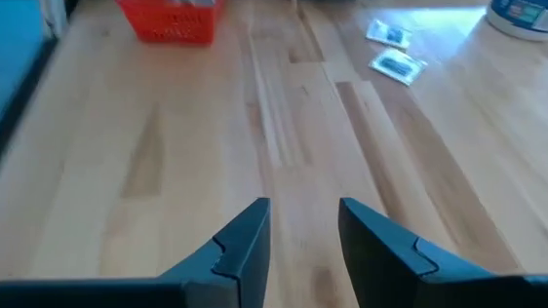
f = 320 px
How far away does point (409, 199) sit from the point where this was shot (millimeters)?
272 mm.
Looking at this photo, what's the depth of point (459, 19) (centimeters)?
47.8 cm.
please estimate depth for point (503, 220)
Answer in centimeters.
26.3 cm.
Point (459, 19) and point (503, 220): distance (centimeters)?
35.1 cm.
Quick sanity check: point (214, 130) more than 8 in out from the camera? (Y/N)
Y.
